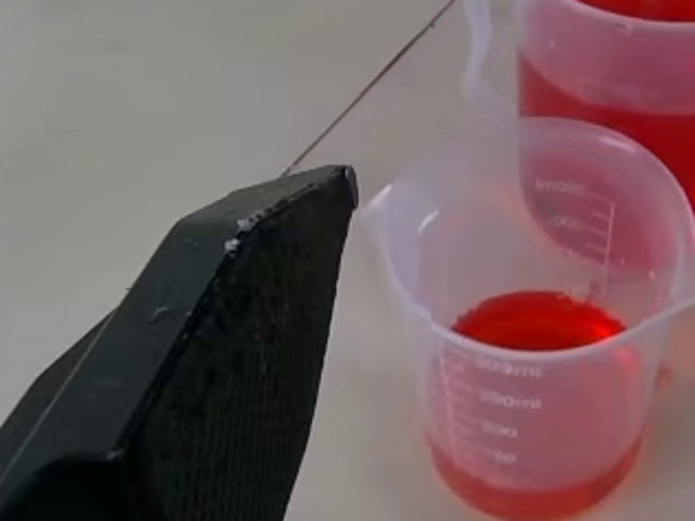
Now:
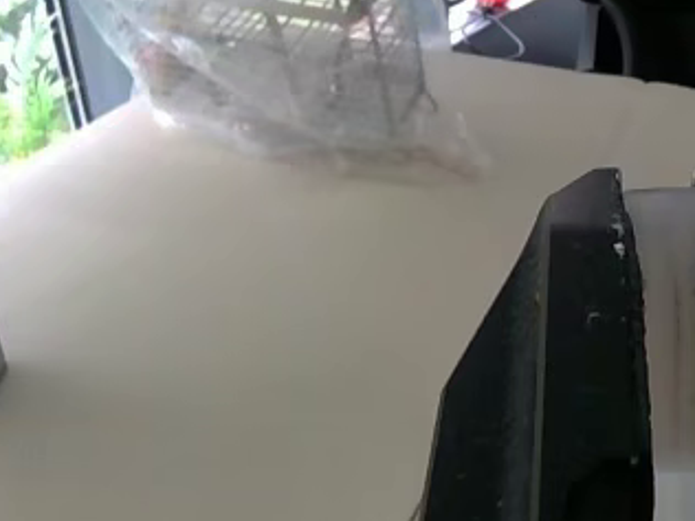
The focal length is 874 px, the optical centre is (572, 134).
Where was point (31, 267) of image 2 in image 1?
out of view
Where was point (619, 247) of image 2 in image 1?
on the gripper
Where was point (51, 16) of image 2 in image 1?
out of view
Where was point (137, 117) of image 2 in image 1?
out of view
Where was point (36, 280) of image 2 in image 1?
out of view
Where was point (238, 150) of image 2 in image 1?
out of view
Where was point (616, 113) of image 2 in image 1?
out of view
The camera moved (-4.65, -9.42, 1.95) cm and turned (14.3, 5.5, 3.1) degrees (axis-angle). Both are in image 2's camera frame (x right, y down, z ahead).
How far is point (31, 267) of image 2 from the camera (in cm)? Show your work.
Match in image 1: out of view, so can't triangulate
Depth ≈ 49.0 cm
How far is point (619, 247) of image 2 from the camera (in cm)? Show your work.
Match in image 1: it moves with the camera, so can't triangulate
Depth ≈ 7.7 cm
